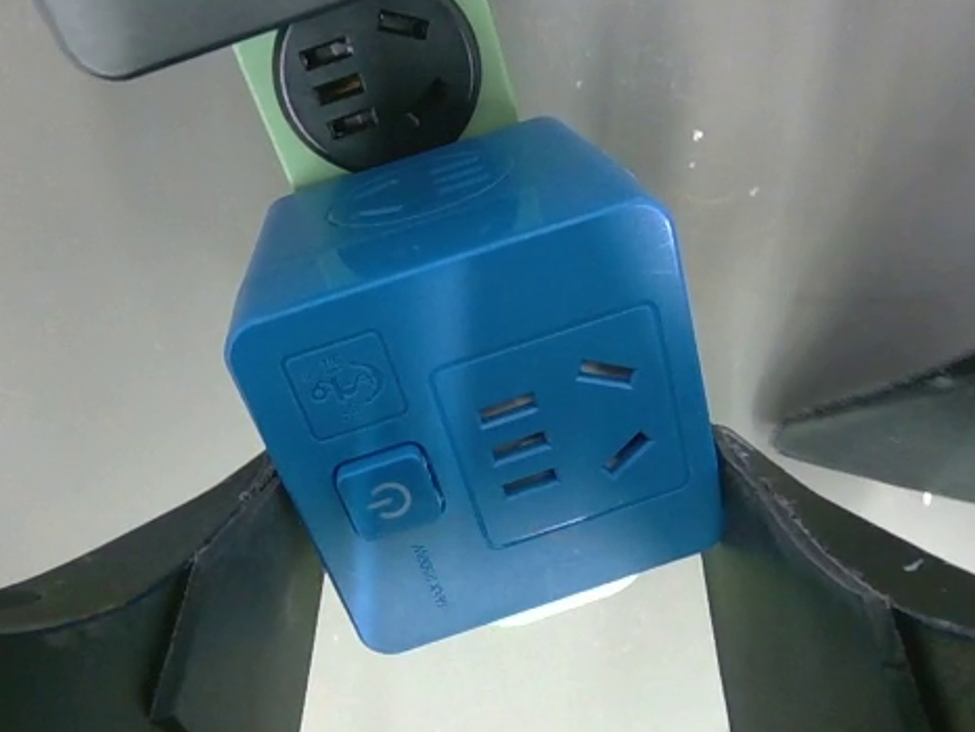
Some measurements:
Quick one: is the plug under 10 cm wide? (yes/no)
yes
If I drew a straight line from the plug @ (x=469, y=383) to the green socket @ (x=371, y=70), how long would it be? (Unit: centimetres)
6.4 cm
